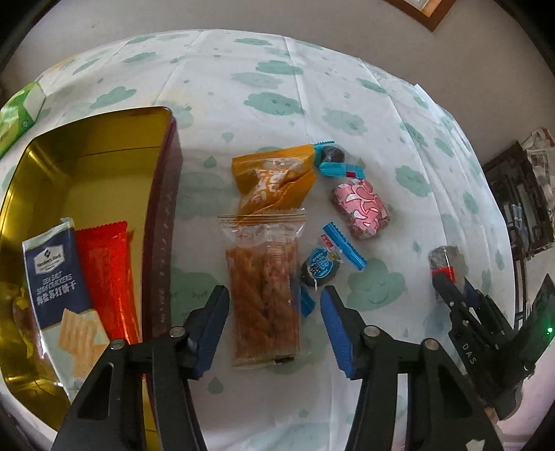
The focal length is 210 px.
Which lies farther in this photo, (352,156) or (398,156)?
(398,156)

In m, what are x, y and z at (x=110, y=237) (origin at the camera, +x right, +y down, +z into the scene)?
(-0.116, 0.001, 0.117)

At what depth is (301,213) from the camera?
14.1cm

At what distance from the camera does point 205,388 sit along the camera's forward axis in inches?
4.48

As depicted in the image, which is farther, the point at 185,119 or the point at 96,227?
the point at 185,119

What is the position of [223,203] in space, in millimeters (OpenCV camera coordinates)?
(-40, -24, 158)

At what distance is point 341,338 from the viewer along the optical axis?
0.076 metres

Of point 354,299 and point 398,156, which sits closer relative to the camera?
point 354,299

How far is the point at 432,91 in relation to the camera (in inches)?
32.52

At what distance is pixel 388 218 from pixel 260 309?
12.7 cm

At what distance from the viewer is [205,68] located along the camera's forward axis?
210mm

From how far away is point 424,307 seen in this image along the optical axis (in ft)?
0.565

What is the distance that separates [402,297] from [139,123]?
27.0 cm

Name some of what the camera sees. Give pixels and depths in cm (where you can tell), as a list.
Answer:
- pink wrapped block [363,210]: 15.6 cm
- red packet [105,277]: 10.7 cm
- orange packet [273,180]: 13.8 cm
- gold tin [103,166]: 14.0 cm
- navy cracker pack [58,277]
- green tissue pack [20,111]

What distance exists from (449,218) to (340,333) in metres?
0.270

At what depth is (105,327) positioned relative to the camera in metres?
0.095

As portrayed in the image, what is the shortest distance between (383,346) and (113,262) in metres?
0.157

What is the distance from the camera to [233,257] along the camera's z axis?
12.7cm
